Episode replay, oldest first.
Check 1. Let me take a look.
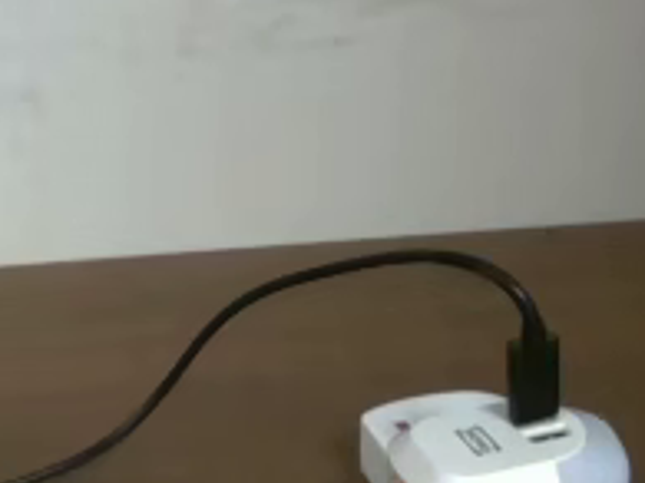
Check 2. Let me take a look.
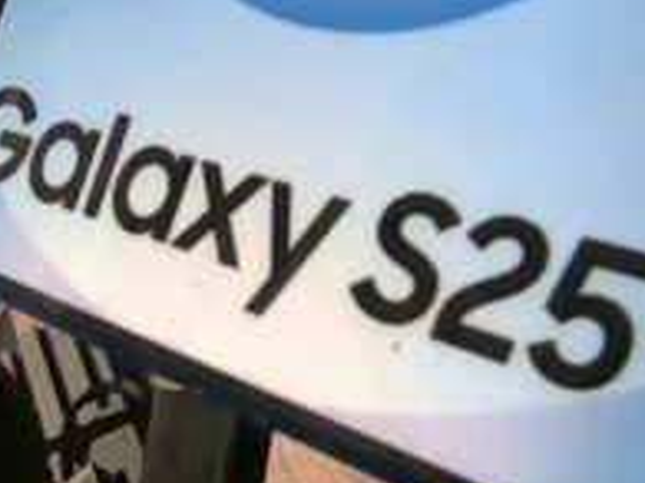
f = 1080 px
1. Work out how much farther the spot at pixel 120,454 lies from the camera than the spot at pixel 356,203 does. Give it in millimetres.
367 mm
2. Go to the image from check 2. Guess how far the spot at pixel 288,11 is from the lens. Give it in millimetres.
81 mm
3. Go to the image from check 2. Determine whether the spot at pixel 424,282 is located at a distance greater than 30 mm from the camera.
yes
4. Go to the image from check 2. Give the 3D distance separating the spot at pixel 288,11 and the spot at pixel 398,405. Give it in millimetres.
30 mm
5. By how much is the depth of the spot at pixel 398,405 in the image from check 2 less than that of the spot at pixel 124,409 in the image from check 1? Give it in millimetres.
398 mm
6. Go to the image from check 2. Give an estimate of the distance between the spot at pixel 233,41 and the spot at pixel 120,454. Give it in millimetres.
381 mm
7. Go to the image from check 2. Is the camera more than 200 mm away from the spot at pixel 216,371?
no
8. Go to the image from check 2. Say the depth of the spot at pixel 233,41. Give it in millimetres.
83 mm
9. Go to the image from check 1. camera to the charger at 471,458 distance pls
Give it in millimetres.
329 mm
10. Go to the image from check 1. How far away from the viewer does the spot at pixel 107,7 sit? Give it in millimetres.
567 mm
